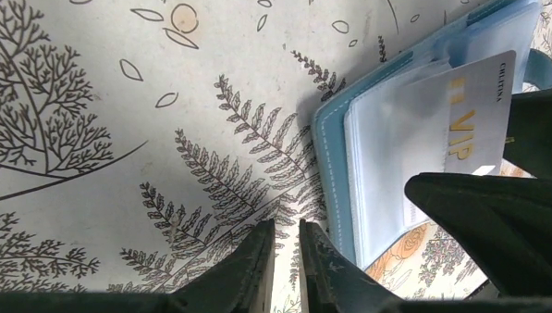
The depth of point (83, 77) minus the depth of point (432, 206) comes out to -6.2 centimetres.
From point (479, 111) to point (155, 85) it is 14.1 centimetres.
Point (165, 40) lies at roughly 10.4 centimetres from the camera.
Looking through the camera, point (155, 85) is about 10.7 centimetres away.
